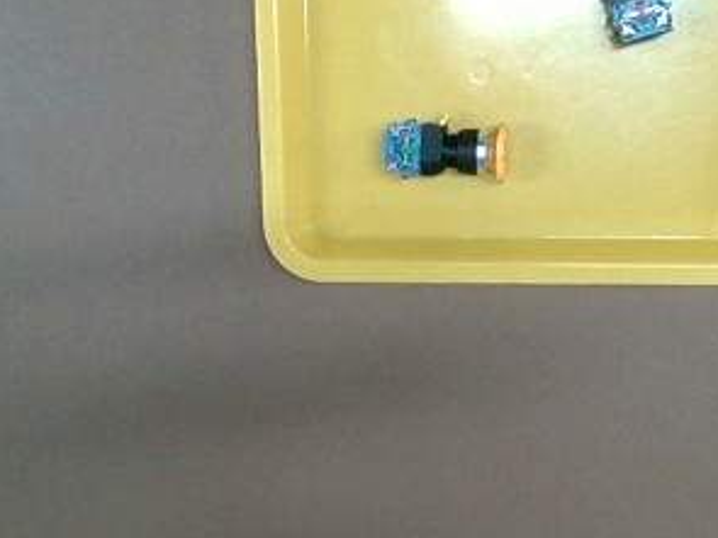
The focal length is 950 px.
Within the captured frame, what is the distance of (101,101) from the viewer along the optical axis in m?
0.640

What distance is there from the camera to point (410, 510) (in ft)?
2.170

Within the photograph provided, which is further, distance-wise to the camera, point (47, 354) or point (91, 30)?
point (47, 354)

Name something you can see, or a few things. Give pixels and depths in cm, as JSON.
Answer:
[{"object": "yellow tray", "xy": [522, 261], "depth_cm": 59.1}]

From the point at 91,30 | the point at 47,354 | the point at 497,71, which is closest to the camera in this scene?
the point at 497,71

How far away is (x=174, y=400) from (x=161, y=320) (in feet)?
0.187

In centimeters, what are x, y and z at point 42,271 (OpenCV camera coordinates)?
(-20.9, 0.1, 67.0)

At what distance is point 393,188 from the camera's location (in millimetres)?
619

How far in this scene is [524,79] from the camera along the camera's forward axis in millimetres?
591

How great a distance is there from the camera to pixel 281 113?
0.596 metres

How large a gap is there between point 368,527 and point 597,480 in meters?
0.163

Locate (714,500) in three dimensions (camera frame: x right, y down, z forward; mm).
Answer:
(244, 160, 622)

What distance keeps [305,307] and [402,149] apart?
0.433ft

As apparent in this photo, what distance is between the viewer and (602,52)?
0.579m

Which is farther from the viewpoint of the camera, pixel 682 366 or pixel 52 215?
pixel 52 215

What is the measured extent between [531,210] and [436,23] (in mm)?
134

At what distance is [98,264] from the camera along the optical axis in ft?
2.175

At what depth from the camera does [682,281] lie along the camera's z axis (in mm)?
576
